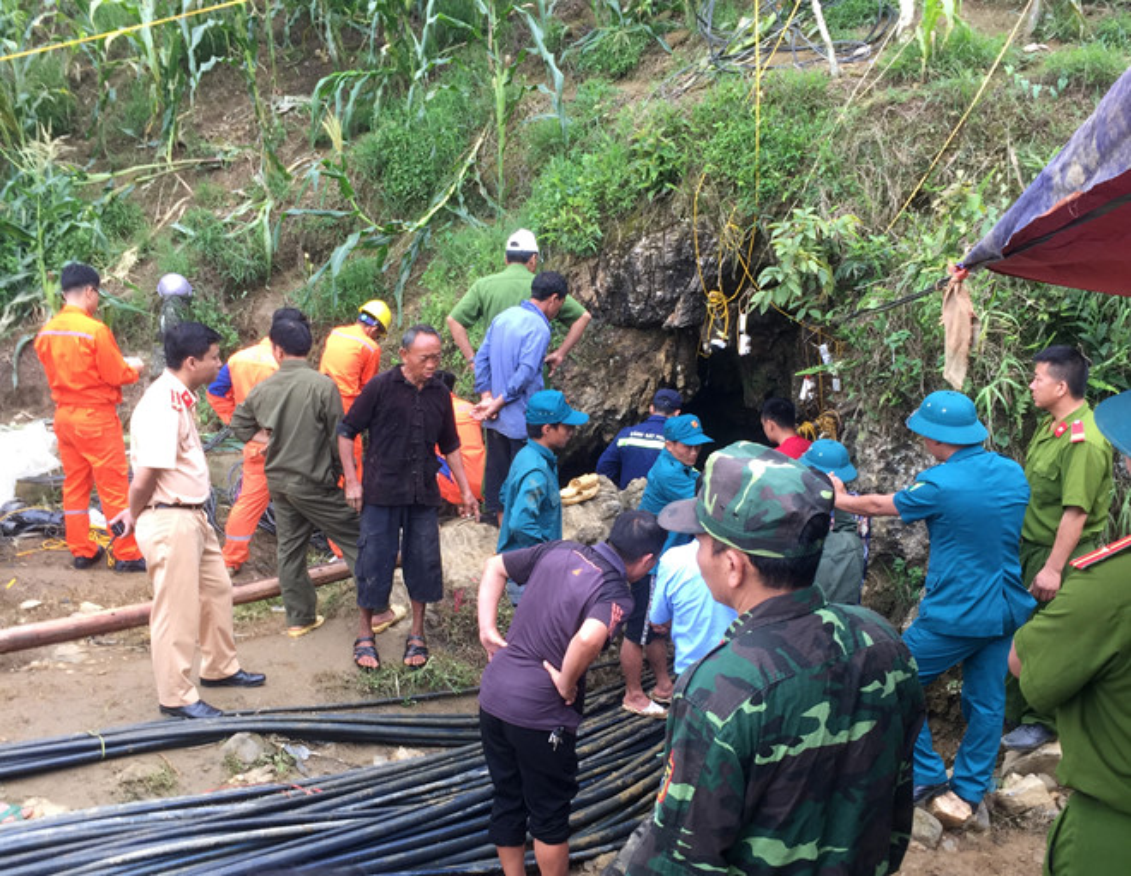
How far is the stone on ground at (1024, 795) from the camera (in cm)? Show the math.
Opposite edges: (993, 795), (1054, 794)
Physical span ≈ 29.1 cm
Span in the image = √((1054 − 993)² + (795 − 794)²) = 61 px
Focal length ≈ 950 px
Distance from the camera = focal length × physical span / span in the image = 950 × 29.1 / 61 = 453.2 cm
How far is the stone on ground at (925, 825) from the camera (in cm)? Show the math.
Opposite edges: (927, 811), (927, 848)
Physical span ≈ 16.5 cm
Span in the image = 848 − 811 = 37 px
Distance from the camera = focal length × physical span / span in the image = 950 × 16.5 / 37 = 423.6 cm
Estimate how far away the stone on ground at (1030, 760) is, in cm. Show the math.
Opposite edges: (1004, 759), (1061, 758)
Physical span ≈ 28.7 cm
Span in the image = √((1061 − 1004)² + (759 − 758)²) = 57 px
Distance from the camera = focal length × physical span / span in the image = 950 × 28.7 / 57 = 478.3 cm
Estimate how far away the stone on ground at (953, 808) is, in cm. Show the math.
Opposite edges: (932, 791), (971, 821)
Physical span ≈ 22.3 cm
Span in the image = √((971 − 932)² + (821 − 791)²) = 49 px
Distance from the camera = focal length × physical span / span in the image = 950 × 22.3 / 49 = 432.3 cm
